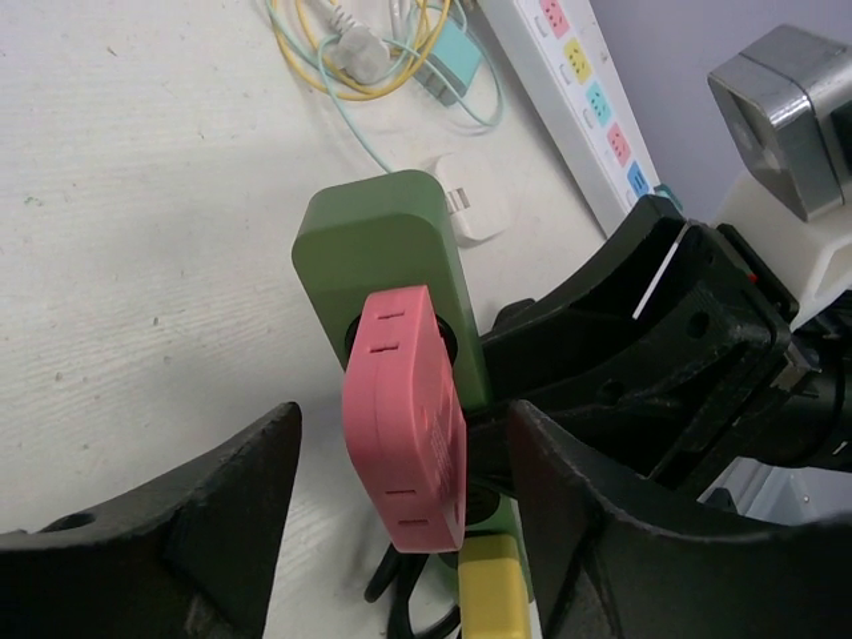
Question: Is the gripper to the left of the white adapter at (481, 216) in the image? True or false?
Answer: true

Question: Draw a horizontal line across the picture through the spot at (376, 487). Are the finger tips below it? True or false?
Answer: False.

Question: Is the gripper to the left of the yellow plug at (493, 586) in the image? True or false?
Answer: true

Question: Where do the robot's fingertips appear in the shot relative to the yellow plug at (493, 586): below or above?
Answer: The robot's fingertips appear above the yellow plug at (493, 586) in the shot.

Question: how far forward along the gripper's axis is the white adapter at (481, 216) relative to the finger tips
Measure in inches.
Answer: Looks like 8.9 inches.

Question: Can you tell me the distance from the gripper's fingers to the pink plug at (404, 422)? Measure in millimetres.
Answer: The fingertips are 37 millimetres from the pink plug at (404, 422).

